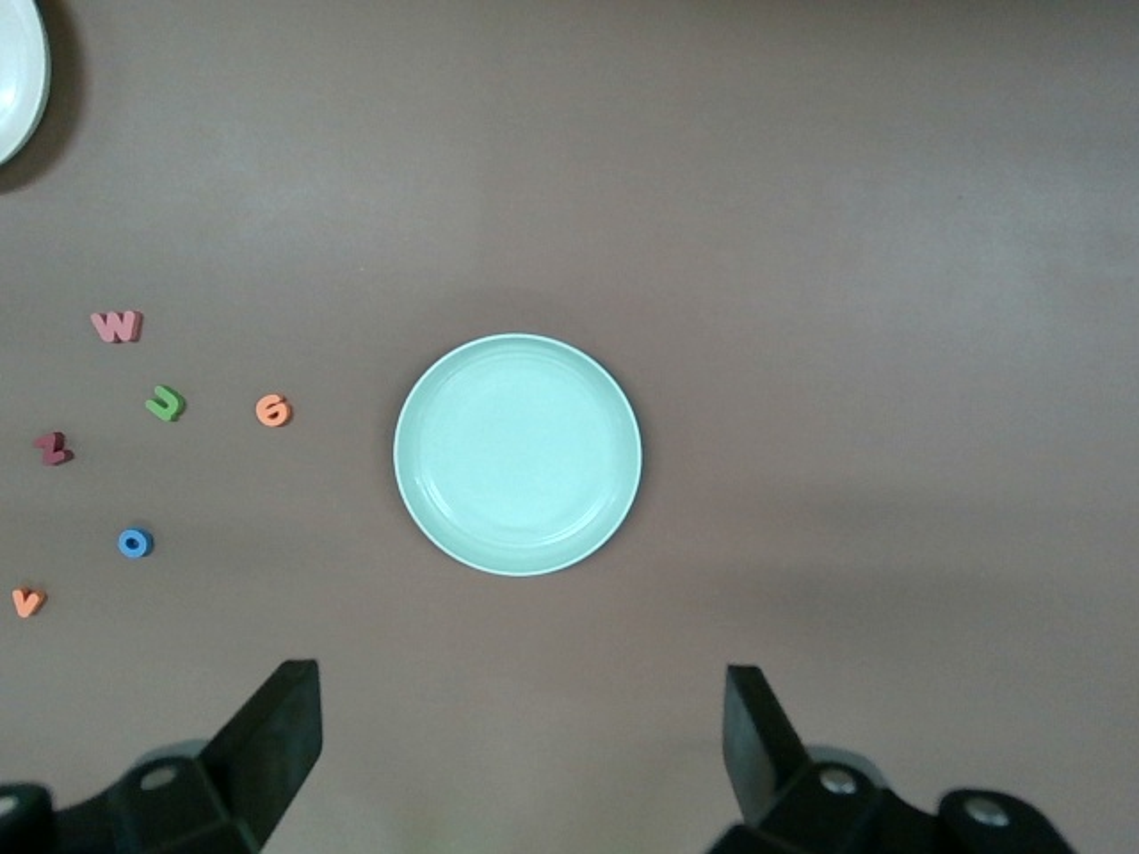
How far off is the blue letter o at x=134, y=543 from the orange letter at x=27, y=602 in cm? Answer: About 11.1 cm, straight-line.
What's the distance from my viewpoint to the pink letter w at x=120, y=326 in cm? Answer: Estimated at 56.3 cm.
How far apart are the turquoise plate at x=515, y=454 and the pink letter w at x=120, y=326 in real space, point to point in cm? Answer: 34.3 cm or so.
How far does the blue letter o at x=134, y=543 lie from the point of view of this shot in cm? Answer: I'd say 59.5 cm.
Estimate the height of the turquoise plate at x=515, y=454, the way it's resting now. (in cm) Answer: It stands 2.0 cm high.
